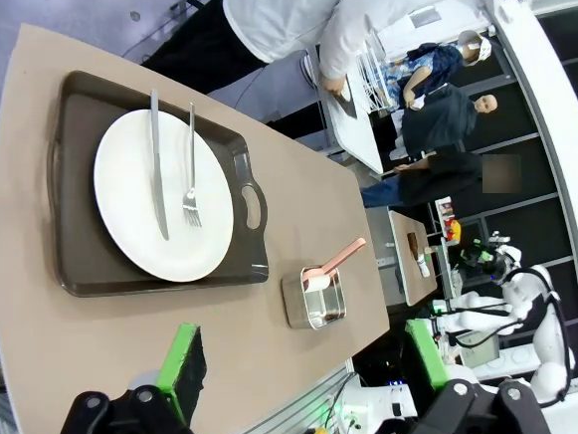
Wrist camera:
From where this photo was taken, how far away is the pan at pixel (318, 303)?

Looking through the camera, the pan at pixel (318, 303) is about 81.5 centimeters away.

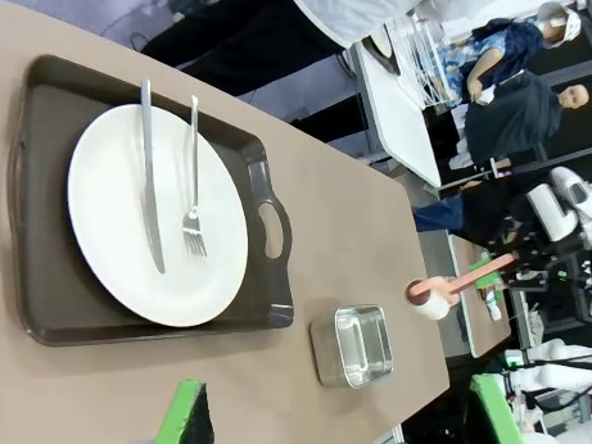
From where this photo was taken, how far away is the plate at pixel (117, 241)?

Looking through the camera, the plate at pixel (117, 241) is about 44.3 centimeters away.

